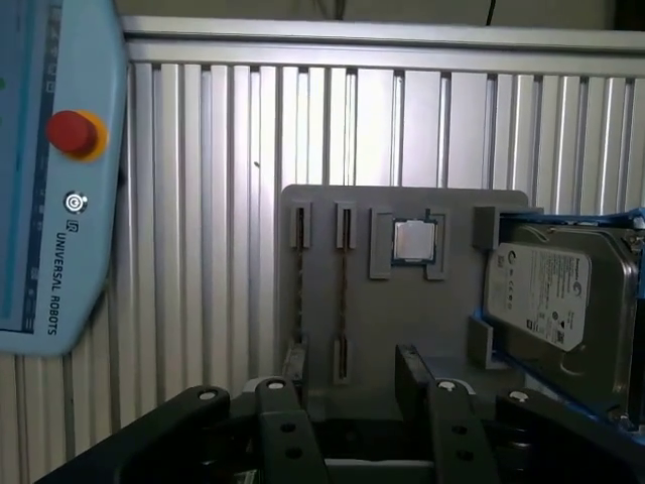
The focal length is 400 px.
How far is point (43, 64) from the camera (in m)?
0.29
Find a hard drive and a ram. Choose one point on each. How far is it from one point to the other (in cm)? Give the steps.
Hard drive: pixel (549, 292), depth ~ 24.8 cm
Ram: pixel (299, 287), depth ~ 33.1 cm
Difference in the image plane ~ 16.2 cm
Depth difference = 33.1 - 24.8 = 8.3 cm
Total distance = sqrt(difference in the image plane**2 + depth difference**2) = sqrt(16.2**2 + 8.3**2) = 18.2 cm
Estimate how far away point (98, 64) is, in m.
0.29
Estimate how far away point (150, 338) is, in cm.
33.8
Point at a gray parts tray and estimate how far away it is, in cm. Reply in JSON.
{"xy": [403, 334], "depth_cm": 33.7}
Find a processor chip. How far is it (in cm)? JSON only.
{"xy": [413, 243], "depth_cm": 32.0}
